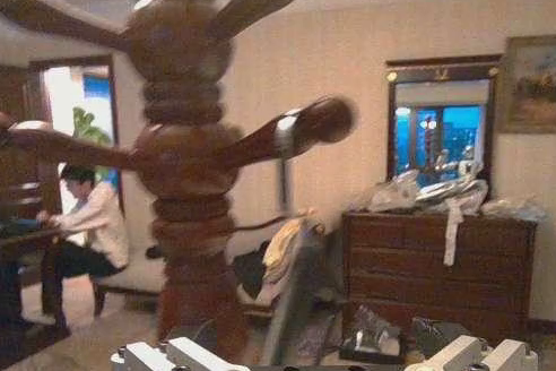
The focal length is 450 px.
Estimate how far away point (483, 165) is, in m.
3.093
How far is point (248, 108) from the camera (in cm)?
361.7
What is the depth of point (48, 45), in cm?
409.2
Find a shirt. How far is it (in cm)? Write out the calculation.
Location: (97, 214)
Edge pixels: (81, 201), (127, 263)
Apparent span = √((127 − 81)² + (263 − 201)²) = 77 px
Real span ≈ 57.7 cm
Depth = focal length × real span / apparent span = 450 × 57.7 / 77 = 337.2 cm
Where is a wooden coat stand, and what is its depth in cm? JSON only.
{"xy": [188, 157], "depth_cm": 34.8}
